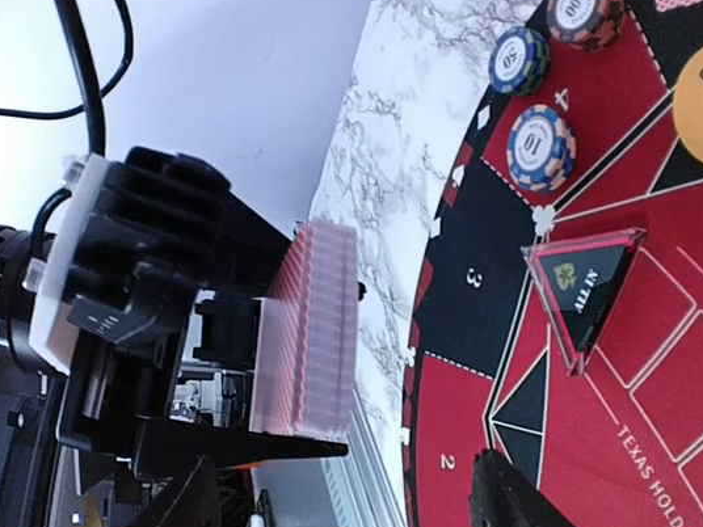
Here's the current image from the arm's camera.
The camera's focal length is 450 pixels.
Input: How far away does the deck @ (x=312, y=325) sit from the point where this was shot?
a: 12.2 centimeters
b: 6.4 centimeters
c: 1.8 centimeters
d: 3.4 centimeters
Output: a: 12.2 centimeters
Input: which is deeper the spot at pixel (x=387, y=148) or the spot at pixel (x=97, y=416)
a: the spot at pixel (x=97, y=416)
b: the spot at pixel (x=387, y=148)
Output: b: the spot at pixel (x=387, y=148)
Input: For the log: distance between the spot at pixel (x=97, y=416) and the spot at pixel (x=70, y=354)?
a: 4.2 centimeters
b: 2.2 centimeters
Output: b: 2.2 centimeters
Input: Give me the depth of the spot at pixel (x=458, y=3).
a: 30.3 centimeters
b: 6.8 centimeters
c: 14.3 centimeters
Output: a: 30.3 centimeters
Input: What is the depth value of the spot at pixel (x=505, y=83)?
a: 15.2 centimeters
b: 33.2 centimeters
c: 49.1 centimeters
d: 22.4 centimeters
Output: d: 22.4 centimeters
